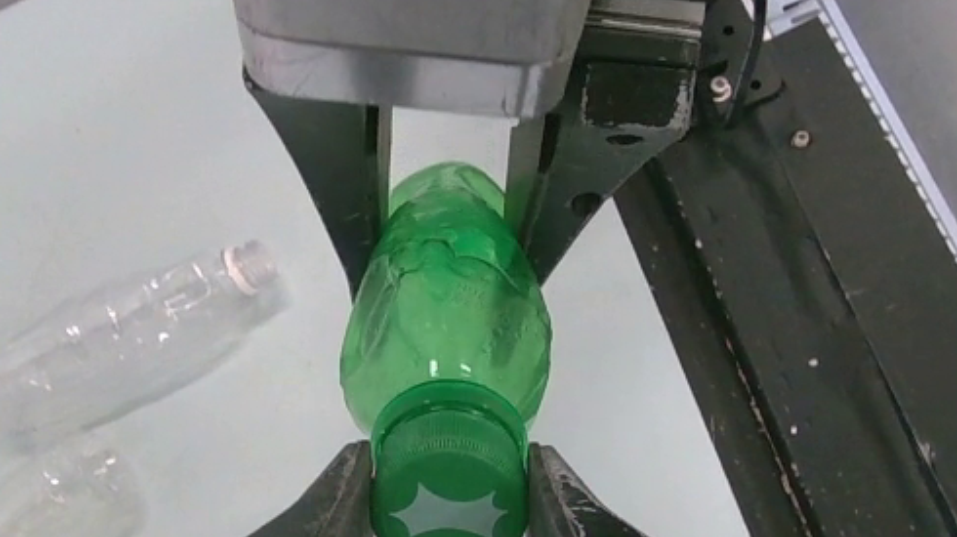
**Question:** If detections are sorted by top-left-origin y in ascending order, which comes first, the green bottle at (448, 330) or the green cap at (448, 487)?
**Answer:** the green bottle

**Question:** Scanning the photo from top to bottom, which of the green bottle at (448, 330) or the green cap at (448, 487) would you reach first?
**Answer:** the green bottle

